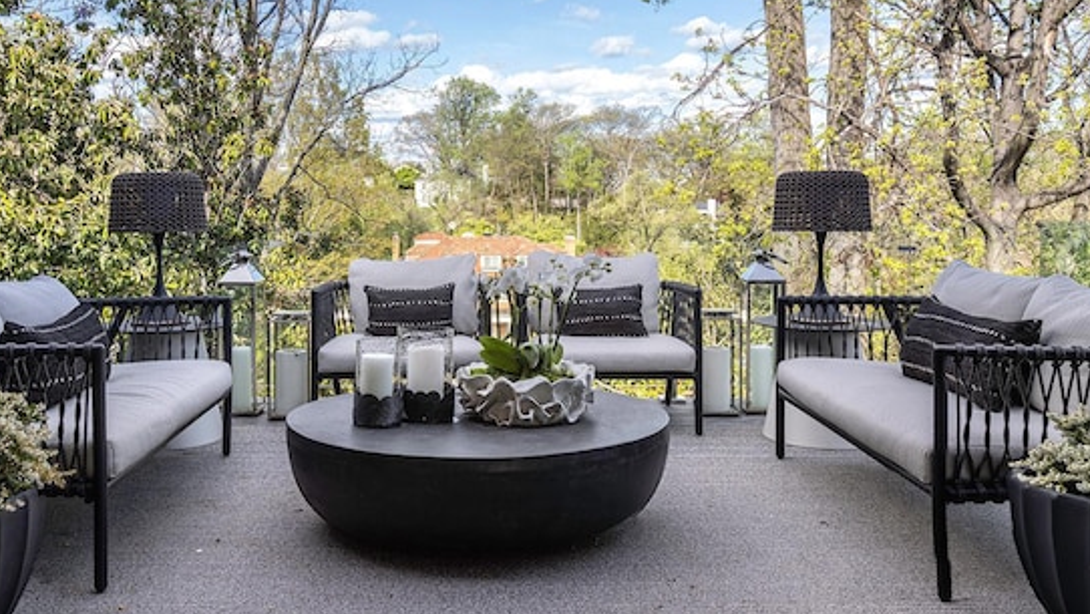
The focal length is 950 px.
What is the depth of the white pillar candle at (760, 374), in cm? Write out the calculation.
Opposite edges: (761, 344), (759, 412)
Physical size ≈ 33.3 cm
Size in the image = √((761 - 759)² + (412 - 344)²) = 68 px
Distance from the camera = focal length × physical size / size in the image = 950 × 33.3 / 68 = 465.2 cm
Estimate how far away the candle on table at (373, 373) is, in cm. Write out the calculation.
Opposite edges: (378, 352), (378, 400)
Physical size ≈ 14.4 cm
Size in the image = 400 - 352 = 48 px
Distance from the camera = focal length × physical size / size in the image = 950 × 14.4 / 48 = 285.0 cm
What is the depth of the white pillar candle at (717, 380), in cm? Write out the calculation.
Opposite edges: (717, 345), (717, 415)
Physical size ≈ 33.6 cm
Size in the image = 415 - 345 = 70 px
Distance from the camera = focal length × physical size / size in the image = 950 × 33.6 / 70 = 456.0 cm
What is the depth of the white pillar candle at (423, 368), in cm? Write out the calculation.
Opposite edges: (425, 344), (425, 393)
Physical size ≈ 15.2 cm
Size in the image = 393 - 344 = 49 px
Distance from the camera = focal length × physical size / size in the image = 950 × 15.2 / 49 = 294.7 cm
